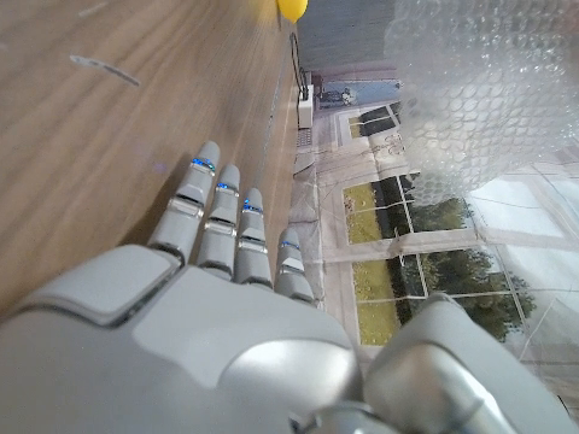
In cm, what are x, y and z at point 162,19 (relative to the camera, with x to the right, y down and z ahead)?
(-7.1, -10.1, 14.8)

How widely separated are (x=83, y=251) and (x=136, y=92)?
74mm

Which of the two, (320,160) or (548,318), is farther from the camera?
(320,160)

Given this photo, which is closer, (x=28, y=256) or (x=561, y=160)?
(x=28, y=256)

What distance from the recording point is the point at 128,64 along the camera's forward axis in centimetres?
12.1

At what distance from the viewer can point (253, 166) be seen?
34.0cm

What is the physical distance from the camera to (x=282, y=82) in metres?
0.57

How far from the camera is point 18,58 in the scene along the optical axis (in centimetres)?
7.5

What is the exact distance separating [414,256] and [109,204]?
53.5cm

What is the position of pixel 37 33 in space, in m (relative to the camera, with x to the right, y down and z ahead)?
(-0.079, -0.053, 0.081)

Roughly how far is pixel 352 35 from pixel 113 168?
4.124ft

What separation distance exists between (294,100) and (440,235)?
1.692 feet

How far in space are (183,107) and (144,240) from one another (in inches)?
3.39

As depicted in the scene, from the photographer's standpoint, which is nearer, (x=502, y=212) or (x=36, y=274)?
(x=36, y=274)

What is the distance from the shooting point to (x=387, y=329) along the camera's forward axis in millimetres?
481

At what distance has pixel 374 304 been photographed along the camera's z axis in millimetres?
510

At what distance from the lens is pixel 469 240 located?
20.69 inches

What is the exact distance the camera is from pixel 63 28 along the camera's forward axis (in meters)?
0.09

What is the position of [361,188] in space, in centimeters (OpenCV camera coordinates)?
(17.0, -6.2, 65.9)

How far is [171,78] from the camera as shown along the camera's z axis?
15.7cm

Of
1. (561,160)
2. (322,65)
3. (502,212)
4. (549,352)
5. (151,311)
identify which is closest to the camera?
(151,311)

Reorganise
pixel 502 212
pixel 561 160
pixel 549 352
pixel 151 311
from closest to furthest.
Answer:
pixel 151 311 < pixel 549 352 < pixel 502 212 < pixel 561 160

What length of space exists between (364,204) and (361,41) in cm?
83.2
